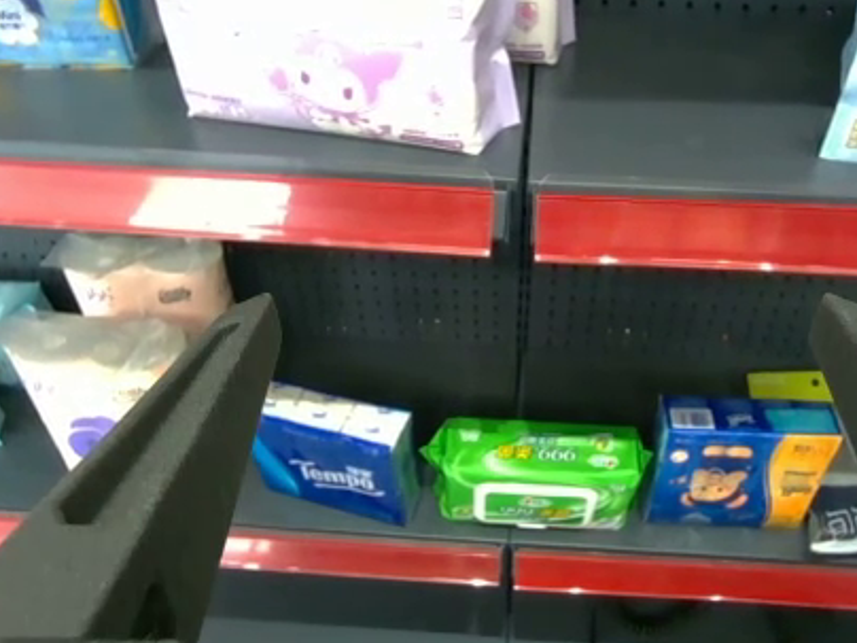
the blue box located at (745, 455), width
Measure in mm. Roughly is fine. 157
What would you say the width of the green wipes pack located at (533, 474) is, in mm? Roughly is fine. 96
Length of the green wipes pack located at (533, 474) (longest side), in mm? Roughly is fine. 180
In this picture, how far from the camera is the green wipes pack located at (533, 474), in mm? Roughly is fine. 623
